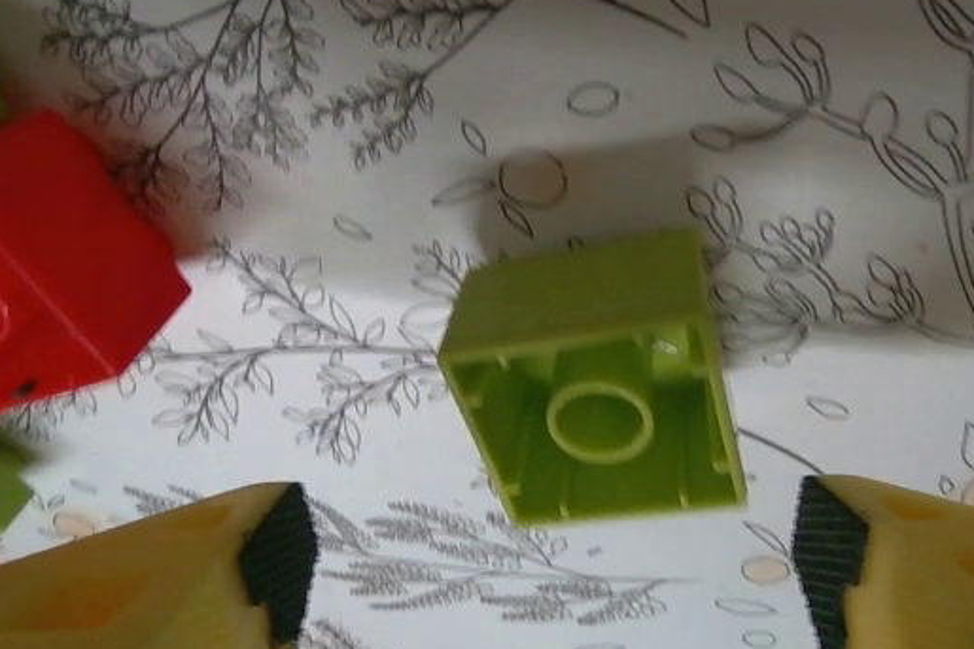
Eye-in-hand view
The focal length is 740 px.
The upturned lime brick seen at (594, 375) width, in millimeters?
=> About 32 millimeters.
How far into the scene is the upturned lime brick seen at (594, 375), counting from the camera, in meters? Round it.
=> About 0.09 meters.
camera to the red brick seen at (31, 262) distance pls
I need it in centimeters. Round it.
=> About 9 centimeters.
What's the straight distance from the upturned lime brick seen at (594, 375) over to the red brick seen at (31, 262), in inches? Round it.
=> About 3 inches.
